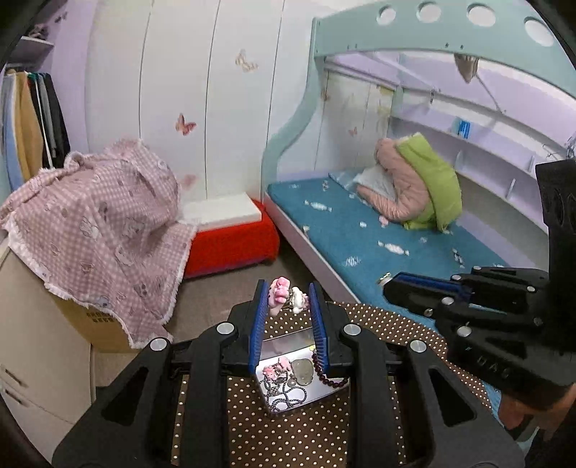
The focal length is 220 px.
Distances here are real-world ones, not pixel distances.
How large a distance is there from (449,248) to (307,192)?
38.39 inches

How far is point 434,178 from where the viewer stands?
41.45 inches

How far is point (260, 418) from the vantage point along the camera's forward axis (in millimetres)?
205

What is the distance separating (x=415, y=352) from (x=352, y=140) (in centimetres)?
178.3

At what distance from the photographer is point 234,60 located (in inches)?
37.36

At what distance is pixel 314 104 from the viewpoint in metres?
1.296

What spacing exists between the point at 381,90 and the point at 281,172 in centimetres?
111.3

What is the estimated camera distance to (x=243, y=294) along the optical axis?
48.40 inches

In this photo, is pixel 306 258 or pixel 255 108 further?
pixel 255 108

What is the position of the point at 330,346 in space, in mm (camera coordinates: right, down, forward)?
(14, 39, 67)

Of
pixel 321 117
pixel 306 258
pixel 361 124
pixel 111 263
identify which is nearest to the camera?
pixel 111 263

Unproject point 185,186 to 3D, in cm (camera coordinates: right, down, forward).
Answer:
(-64.3, -28.1, 125.3)

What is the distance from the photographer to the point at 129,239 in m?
0.643

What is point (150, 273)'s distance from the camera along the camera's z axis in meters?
0.740

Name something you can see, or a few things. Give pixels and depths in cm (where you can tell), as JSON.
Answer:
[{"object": "silver chain", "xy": [284, 396]}, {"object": "pale green pendant", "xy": [302, 370], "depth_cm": 26.5}, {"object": "pink charm", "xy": [285, 363], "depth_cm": 27.4}, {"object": "blue-covered bed", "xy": [360, 237], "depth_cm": 106.7}, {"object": "dark box", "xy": [288, 336], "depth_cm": 25.4}, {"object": "round brown polka-dot table", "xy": [389, 328], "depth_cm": 33.6}]

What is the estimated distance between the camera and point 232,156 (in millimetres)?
1291

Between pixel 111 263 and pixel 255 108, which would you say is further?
pixel 255 108

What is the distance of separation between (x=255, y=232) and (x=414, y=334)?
40.31 inches
